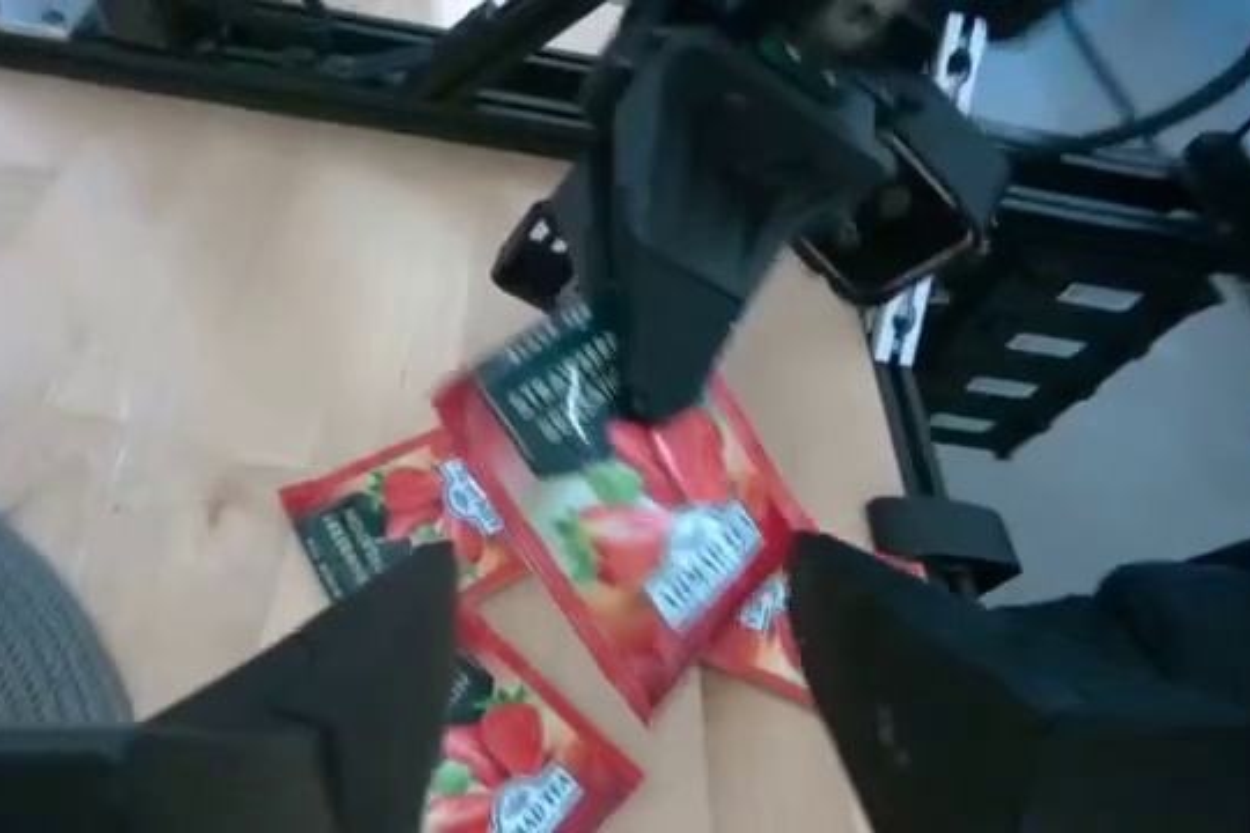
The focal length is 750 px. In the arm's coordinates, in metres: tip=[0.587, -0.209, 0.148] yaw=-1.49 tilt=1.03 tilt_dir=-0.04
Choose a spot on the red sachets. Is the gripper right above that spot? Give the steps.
Red sachets: at (646, 521)
Going straight down, the gripper lands at: (496, 779)
Gap right in the picture ~ 0.015 m
Gap up in the picture ~ 0.024 m
Picture right, in the arm's axes = (cos(yaw), sin(yaw)) = (cos(-1.49), sin(-1.49)) = (0.081, -0.997)
Picture up, in the arm's axes = (-sin(yaw), cos(yaw)) = (0.997, 0.081)
Move = gap right * picture right + gap up * picture up = 0.015 * (0.081, -0.997) + 0.024 * (0.997, 0.081) = (0.025, -0.013) m
Goal = tip + move = (0.587, -0.209) + (0.025, -0.013) = (0.612, -0.222) m
Distance to move = sqrt(0.025**2 + (-0.013)**2) = 0.028 m
Lined up (within 0.02 m)? 0.028 >= 0.02, so no
